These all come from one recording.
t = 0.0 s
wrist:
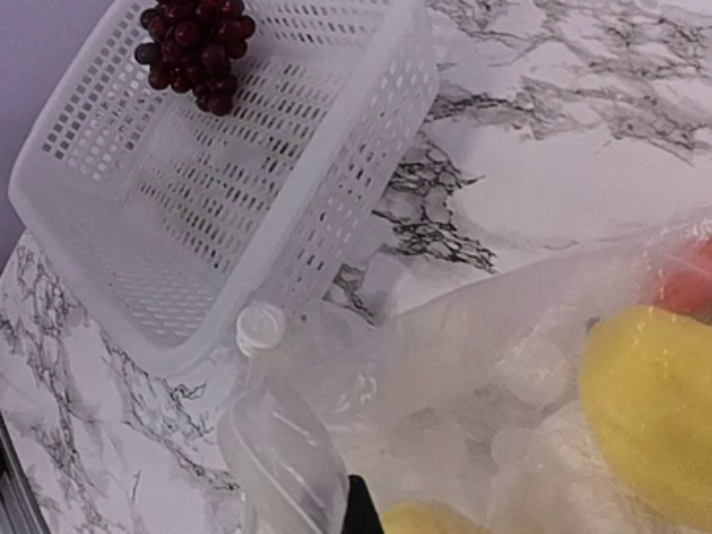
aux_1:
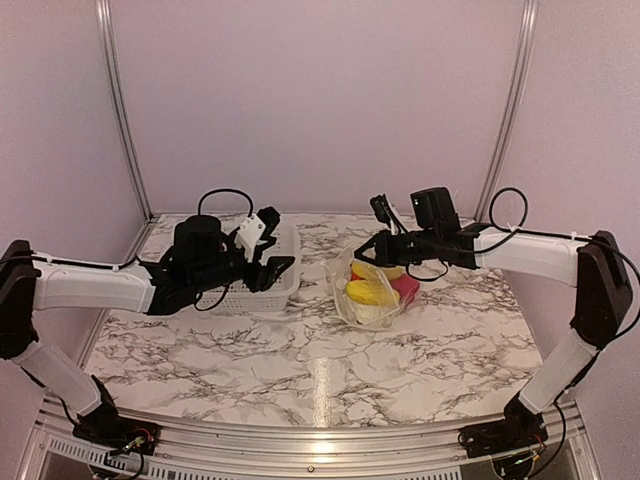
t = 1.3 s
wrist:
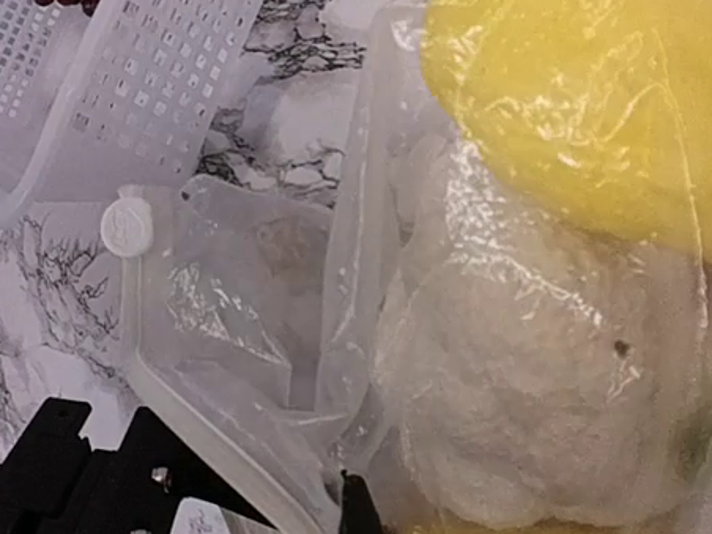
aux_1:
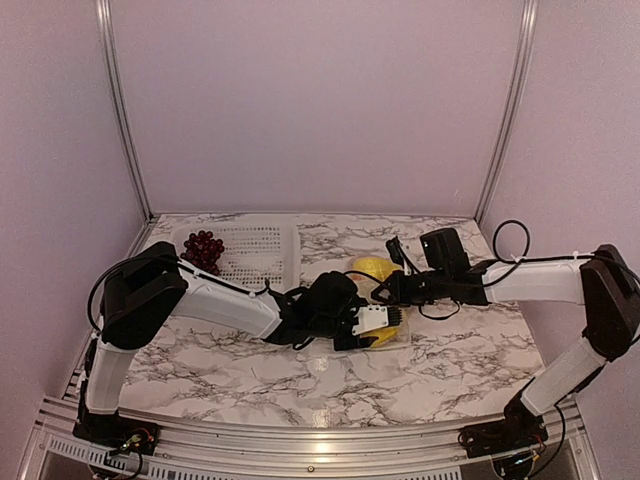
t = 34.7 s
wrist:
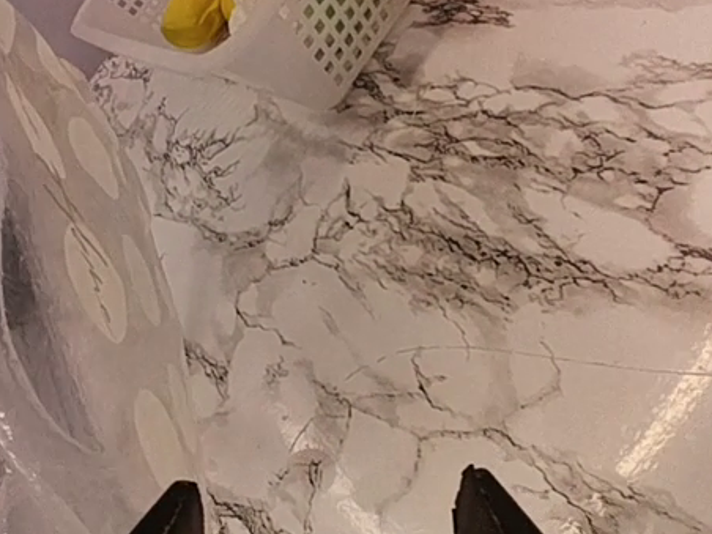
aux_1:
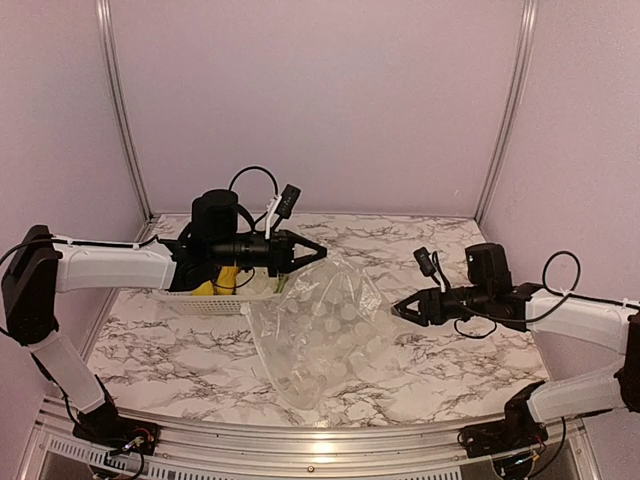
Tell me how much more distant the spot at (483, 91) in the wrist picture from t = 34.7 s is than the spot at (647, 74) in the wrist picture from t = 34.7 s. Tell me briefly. 5.2 centimetres farther.
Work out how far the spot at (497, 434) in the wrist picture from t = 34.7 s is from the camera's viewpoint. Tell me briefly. Depth: 21.3 centimetres.
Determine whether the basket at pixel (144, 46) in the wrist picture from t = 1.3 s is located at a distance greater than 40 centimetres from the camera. No.
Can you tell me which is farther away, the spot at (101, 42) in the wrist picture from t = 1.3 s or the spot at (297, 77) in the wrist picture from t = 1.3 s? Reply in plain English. Looks like the spot at (297, 77) in the wrist picture from t = 1.3 s.
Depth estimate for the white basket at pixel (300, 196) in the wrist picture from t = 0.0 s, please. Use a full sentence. The camera is 22.4 centimetres from the white basket at pixel (300, 196) in the wrist picture from t = 0.0 s.
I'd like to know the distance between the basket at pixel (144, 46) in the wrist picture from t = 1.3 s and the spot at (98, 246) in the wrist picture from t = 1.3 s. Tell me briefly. Best guess: 16.6 centimetres.
